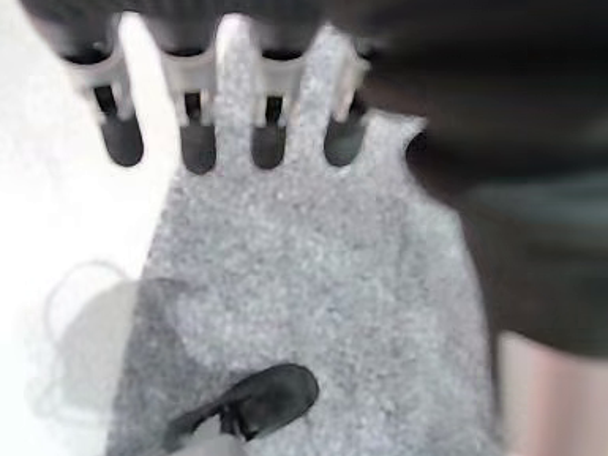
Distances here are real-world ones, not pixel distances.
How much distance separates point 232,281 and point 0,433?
1.081ft

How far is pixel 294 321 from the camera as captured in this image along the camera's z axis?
0.61 meters

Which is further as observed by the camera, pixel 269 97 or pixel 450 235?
pixel 450 235

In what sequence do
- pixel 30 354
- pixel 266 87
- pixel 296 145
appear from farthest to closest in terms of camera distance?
pixel 296 145 → pixel 30 354 → pixel 266 87

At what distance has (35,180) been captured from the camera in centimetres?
59.9

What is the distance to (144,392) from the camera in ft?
1.83

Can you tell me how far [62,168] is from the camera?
609 millimetres

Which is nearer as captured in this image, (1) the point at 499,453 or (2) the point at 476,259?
(2) the point at 476,259

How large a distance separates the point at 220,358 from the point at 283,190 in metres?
0.23

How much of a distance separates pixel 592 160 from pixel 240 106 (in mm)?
633

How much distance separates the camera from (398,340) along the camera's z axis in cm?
63.1

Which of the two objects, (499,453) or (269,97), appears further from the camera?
(499,453)

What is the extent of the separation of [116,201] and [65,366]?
0.22 m

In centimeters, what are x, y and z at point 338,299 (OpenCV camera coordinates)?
(4.3, 9.1, 63.0)

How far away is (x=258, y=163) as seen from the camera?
17.2cm

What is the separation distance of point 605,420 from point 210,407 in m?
0.50

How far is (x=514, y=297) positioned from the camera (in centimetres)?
6.7

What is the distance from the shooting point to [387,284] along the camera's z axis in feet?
2.12

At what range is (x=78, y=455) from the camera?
1.734 feet

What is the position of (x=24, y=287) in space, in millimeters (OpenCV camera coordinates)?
(-342, 73, 564)

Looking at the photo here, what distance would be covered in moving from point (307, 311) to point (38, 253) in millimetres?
344

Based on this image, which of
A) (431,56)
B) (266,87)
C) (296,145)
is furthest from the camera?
(296,145)

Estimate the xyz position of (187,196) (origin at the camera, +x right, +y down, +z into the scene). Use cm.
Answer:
(-15.0, -4.0, 62.7)
